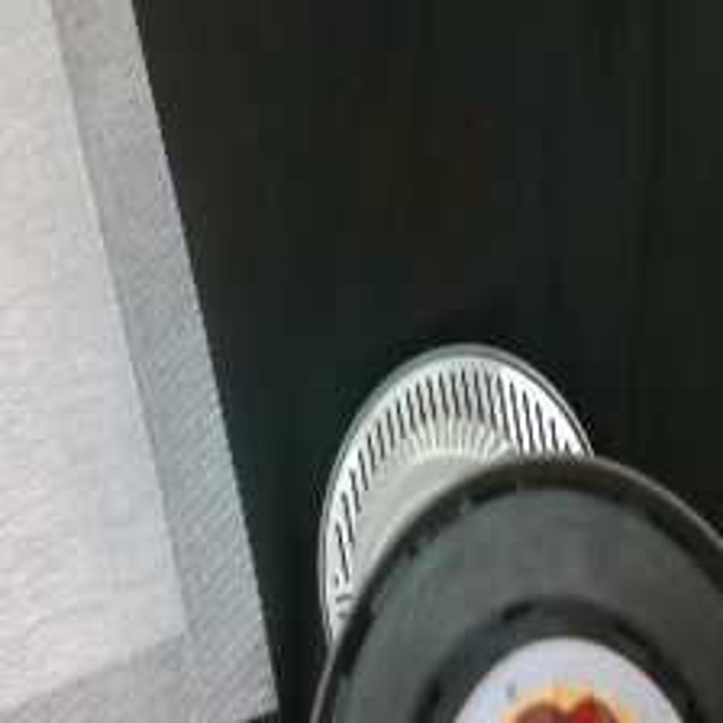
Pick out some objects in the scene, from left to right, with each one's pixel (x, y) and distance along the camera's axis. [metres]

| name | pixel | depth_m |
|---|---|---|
| white cloth placemat | [127, 576] | 0.434 |
| silver slotted metal disc | [440, 417] | 0.400 |

